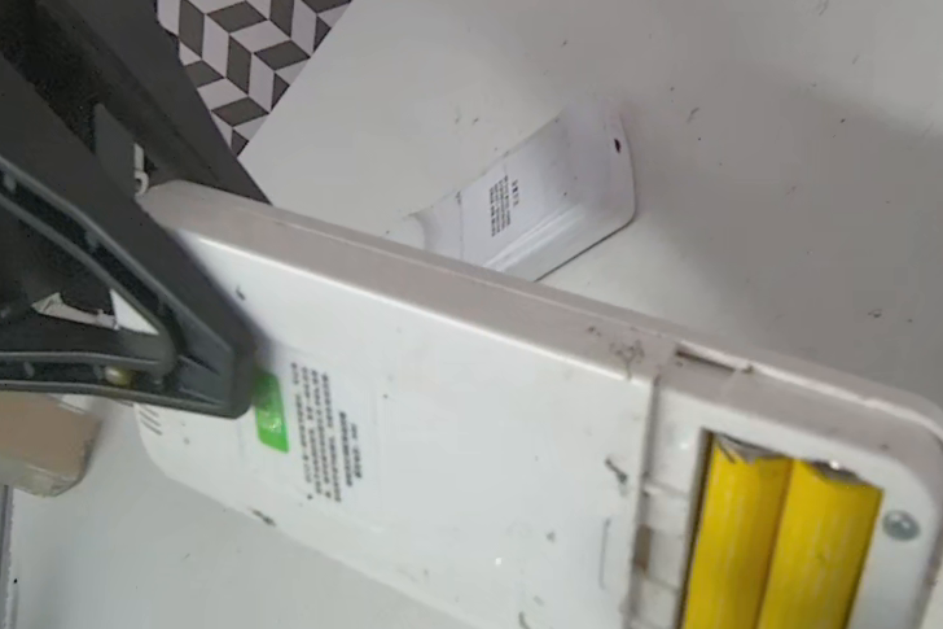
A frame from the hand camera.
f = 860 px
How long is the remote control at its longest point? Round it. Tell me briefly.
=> Looks like 10 centimeters.
